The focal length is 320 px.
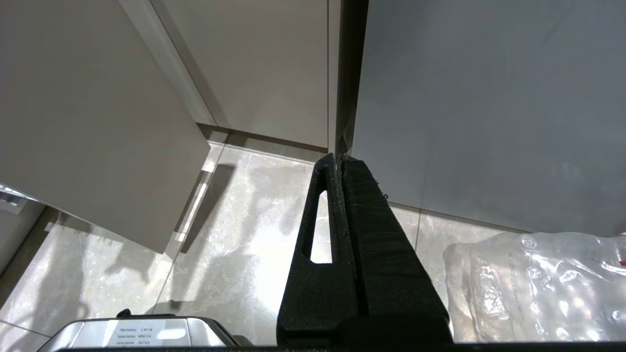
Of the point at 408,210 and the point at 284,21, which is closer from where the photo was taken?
the point at 284,21

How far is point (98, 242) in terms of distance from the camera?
0.767 meters

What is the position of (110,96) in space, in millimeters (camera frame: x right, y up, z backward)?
(-308, 123, -468)

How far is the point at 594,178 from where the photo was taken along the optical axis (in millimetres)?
482

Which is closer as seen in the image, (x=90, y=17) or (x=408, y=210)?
(x=90, y=17)

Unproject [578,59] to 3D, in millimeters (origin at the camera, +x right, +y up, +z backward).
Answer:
(278, 124, -326)

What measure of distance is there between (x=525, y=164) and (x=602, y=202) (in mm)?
174

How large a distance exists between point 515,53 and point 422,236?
46.8cm

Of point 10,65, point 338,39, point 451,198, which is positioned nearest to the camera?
point 10,65

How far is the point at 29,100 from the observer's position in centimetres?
36.6

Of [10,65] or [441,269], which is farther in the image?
[441,269]

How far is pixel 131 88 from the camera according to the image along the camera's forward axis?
503mm

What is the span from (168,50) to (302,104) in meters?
0.273

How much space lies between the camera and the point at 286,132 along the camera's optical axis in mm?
768

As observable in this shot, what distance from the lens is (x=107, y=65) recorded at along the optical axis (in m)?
0.452

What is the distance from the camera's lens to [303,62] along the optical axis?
1.756 ft

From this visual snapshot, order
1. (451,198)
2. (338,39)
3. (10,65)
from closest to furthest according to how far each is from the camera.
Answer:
1. (10,65)
2. (338,39)
3. (451,198)

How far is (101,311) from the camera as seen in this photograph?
682 millimetres

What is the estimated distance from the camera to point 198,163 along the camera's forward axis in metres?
0.730

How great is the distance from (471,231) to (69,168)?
2.506 ft

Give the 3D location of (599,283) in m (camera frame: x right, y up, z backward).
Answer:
(0.551, -0.206, -0.601)

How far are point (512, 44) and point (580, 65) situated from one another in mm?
77

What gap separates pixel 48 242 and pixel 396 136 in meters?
0.883
